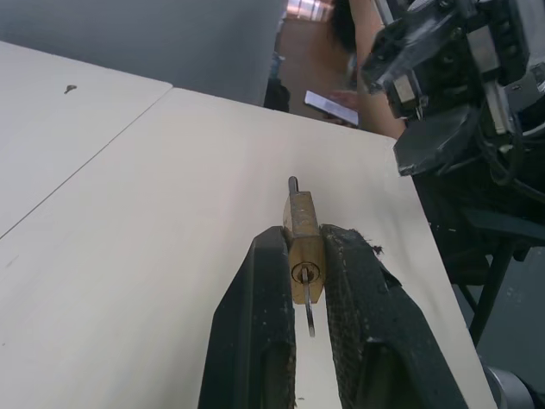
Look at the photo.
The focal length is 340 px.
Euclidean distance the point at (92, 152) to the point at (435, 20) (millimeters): 352
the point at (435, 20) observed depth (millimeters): 144
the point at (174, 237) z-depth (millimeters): 296
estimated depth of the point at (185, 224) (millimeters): 311
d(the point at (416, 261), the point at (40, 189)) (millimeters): 364
